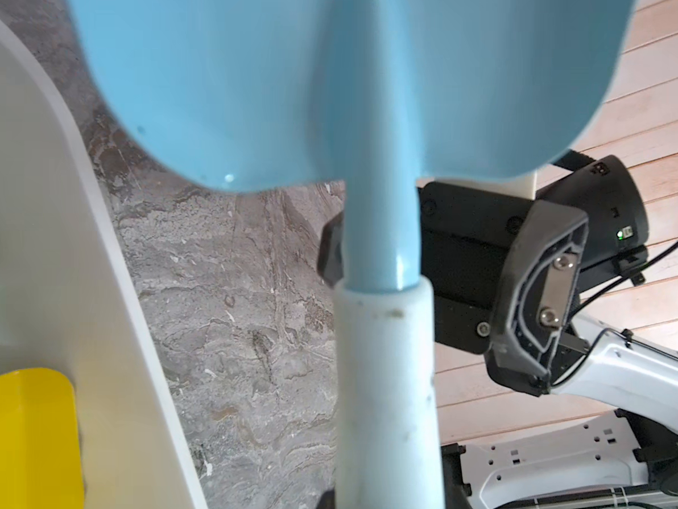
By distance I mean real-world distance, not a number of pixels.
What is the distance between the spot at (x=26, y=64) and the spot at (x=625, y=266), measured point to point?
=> Approximately 29.4 centimetres.
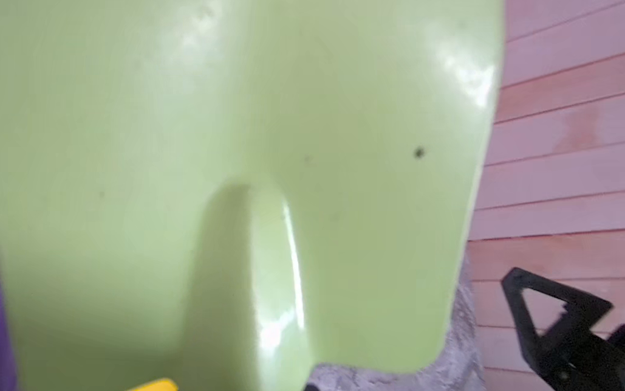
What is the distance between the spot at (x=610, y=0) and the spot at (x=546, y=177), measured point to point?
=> Approximately 26.2 centimetres.
